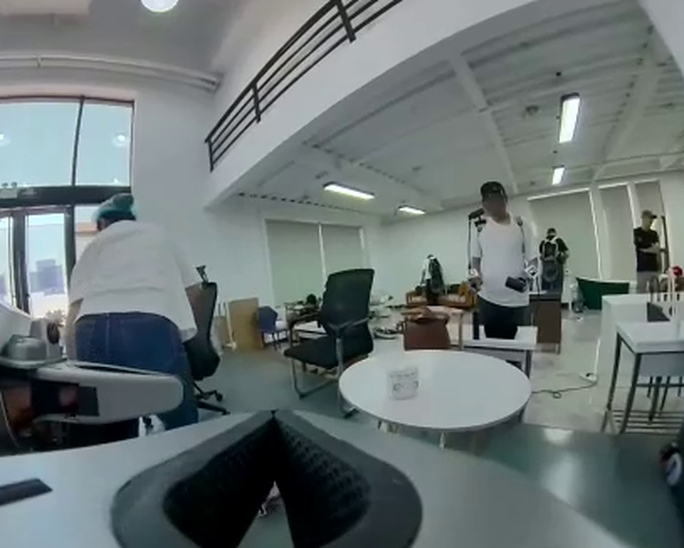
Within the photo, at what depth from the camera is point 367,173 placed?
4331 mm

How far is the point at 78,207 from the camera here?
246.9cm

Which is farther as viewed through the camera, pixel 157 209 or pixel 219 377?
pixel 157 209

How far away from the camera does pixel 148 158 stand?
3.166 m

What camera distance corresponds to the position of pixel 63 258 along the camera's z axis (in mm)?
2270

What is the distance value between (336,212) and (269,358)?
432.0 centimetres

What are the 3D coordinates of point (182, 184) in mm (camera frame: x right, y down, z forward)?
(-2611, -1581, 3596)

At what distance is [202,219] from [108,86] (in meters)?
2.945

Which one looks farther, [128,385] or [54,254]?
[54,254]

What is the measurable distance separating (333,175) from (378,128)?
1446 millimetres

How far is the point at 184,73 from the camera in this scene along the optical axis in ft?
10.473

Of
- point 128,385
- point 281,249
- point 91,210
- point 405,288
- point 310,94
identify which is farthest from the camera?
point 405,288

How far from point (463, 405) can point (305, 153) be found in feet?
10.581

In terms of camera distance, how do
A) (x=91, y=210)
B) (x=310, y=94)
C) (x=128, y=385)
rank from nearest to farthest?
1. (x=128, y=385)
2. (x=310, y=94)
3. (x=91, y=210)

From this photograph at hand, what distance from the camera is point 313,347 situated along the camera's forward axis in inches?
73.64

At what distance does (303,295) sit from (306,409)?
3812 millimetres

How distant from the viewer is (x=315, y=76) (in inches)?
82.03

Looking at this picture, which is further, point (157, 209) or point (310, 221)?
point (310, 221)

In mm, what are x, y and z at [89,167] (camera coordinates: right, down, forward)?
(-3798, -1795, 2570)

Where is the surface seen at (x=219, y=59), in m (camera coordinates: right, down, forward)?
(-1.890, -3.822, 3.344)

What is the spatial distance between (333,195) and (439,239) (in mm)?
2611

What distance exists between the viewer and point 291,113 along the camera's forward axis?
7.669 ft

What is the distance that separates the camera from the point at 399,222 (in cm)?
642.2
